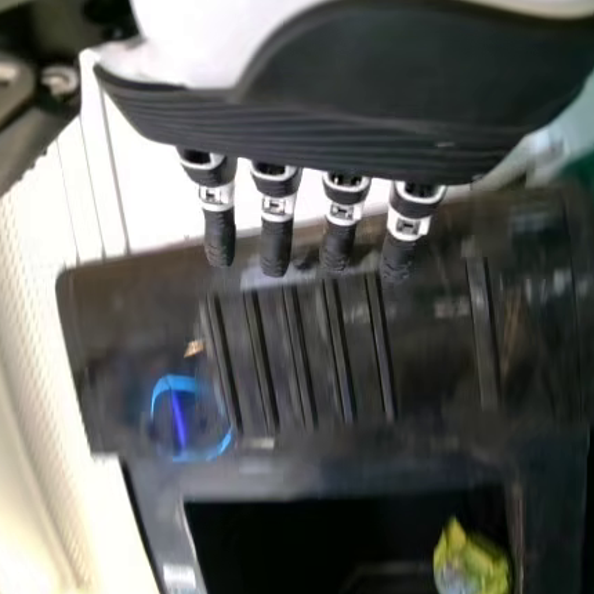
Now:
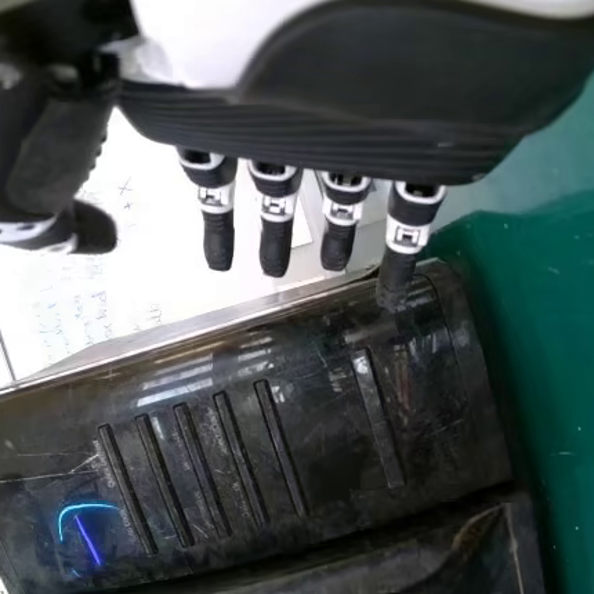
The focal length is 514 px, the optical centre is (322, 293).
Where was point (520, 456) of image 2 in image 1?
out of view
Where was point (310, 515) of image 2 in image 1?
[397, 418]
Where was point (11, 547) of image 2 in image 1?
[103, 407]
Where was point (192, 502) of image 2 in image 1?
[285, 385]
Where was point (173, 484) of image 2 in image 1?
[270, 365]
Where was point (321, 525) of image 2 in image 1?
[407, 431]
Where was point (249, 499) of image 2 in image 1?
[341, 391]
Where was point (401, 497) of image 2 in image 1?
[491, 418]
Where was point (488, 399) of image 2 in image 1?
out of view
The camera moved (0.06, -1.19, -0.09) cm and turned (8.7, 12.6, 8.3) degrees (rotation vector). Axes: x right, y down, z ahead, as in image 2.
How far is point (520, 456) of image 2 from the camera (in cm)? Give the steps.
Same point in image 1: out of view, so can't triangulate
Depth: about 23.0 cm
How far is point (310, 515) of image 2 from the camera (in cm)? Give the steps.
Same point in image 1: (397, 418)
Lens distortion: too large to triangulate
Depth: about 22.7 cm
